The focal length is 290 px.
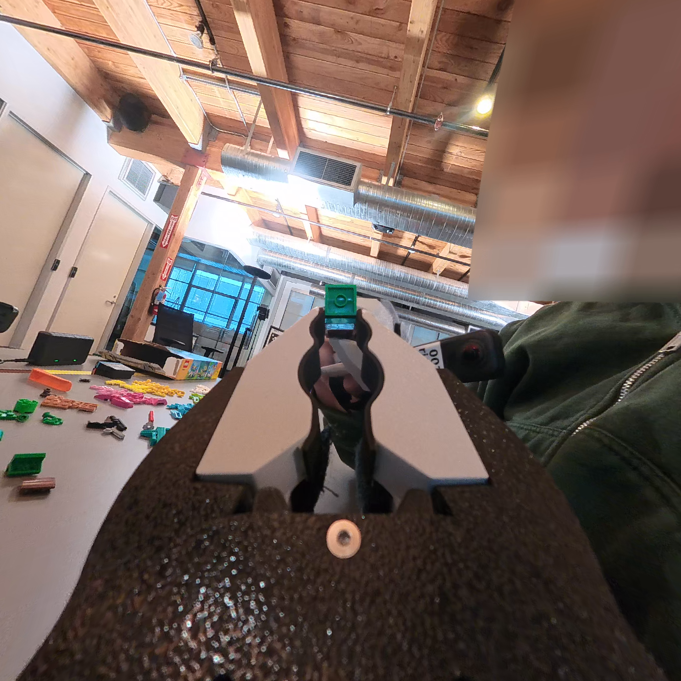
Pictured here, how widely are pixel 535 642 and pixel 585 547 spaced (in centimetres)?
2.3

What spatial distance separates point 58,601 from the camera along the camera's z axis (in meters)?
0.128

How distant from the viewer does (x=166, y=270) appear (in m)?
3.690

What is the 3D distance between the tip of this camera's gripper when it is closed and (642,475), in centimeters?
19.5

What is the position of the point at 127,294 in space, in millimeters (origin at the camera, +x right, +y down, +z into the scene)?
(-3635, -778, 4877)

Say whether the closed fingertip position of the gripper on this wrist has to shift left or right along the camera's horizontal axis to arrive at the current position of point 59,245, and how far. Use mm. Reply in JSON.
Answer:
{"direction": "left", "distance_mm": 3532}

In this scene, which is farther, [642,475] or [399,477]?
[642,475]

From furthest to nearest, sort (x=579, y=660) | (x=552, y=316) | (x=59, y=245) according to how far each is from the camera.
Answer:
(x=59, y=245), (x=552, y=316), (x=579, y=660)

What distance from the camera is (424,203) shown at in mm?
2904

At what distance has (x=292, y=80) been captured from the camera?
2.808 m

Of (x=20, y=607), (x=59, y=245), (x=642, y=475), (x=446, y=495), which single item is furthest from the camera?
(x=59, y=245)

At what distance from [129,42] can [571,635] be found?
406.3 centimetres

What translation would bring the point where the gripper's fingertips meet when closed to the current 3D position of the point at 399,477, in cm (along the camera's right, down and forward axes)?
(1.4, 4.8, -8.4)

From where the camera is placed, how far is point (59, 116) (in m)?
3.239

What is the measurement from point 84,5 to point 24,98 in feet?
3.580

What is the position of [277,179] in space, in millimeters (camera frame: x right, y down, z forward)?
(-666, -1714, 3038)

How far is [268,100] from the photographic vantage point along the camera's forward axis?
267.5cm

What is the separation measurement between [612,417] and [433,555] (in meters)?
0.210

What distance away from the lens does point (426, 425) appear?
0.247 ft

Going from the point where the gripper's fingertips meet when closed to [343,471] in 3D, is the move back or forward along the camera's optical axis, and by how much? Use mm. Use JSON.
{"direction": "forward", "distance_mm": 276}

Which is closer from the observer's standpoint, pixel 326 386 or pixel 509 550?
pixel 509 550

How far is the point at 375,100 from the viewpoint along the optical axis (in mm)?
2728

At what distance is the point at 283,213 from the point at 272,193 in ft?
4.795

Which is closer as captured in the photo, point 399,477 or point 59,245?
point 399,477

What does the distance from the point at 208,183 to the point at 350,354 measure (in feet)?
18.120

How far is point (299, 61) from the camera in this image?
2600 millimetres

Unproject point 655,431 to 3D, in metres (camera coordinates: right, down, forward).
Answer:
(0.179, 0.052, 0.162)
